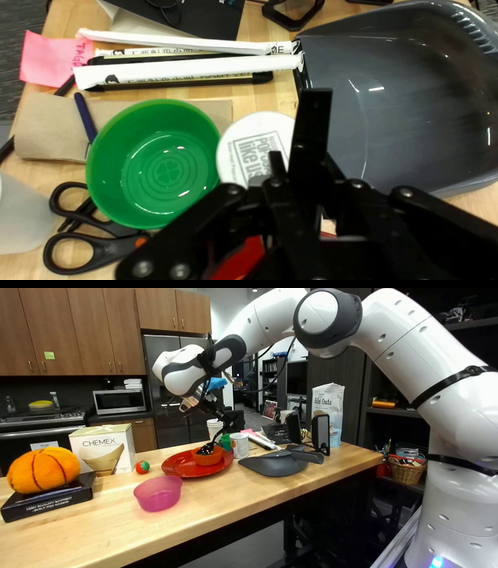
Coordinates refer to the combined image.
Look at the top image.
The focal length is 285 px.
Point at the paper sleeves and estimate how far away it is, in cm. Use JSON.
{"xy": [186, 70], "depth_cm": 32.1}
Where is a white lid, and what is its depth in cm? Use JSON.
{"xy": [252, 141], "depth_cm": 22.1}
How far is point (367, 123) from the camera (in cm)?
31.6
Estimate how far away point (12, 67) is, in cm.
153.8
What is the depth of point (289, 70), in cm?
35.5
